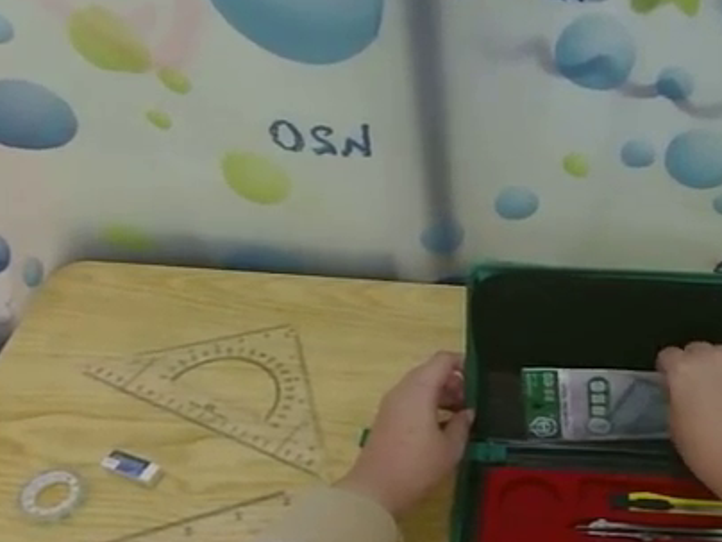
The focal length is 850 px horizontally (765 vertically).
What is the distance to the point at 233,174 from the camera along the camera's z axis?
0.753 metres

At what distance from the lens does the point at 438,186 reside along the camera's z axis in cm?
69.5

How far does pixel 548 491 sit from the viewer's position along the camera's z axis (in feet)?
1.912

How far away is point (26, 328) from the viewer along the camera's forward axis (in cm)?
78.2

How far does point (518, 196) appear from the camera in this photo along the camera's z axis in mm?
704

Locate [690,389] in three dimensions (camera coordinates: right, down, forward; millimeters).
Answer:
(197, 79, 485)

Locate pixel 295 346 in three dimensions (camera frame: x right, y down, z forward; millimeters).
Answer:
(-51, 69, 730)

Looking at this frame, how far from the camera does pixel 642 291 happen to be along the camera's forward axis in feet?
1.782

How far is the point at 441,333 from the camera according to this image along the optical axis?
2.404ft

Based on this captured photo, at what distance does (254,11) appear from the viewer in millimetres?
614

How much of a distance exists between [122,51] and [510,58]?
27.3 cm

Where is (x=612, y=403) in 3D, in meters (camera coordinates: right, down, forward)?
(0.180, 0.107, 0.591)

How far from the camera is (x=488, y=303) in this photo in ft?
1.882
